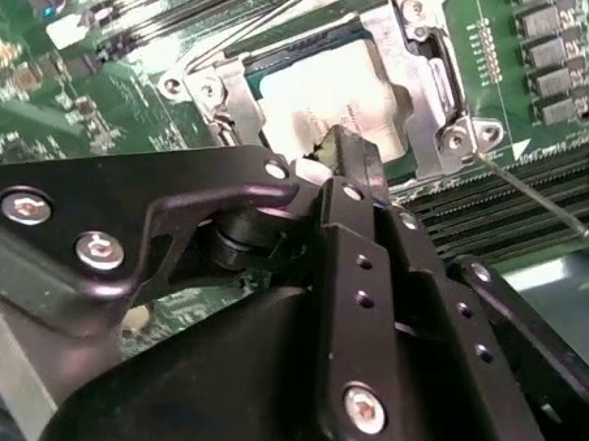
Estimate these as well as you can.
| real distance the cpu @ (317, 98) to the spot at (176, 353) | 11.2 centimeters |
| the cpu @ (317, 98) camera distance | 16.5 centimeters |
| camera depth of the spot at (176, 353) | 7.1 centimeters |
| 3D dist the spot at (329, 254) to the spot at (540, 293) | 14.3 centimeters |
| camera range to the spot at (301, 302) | 9.0 centimeters |
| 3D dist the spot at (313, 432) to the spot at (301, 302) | 2.9 centimeters |
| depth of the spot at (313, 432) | 6.4 centimeters |
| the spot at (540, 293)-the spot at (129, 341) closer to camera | The spot at (540, 293) |
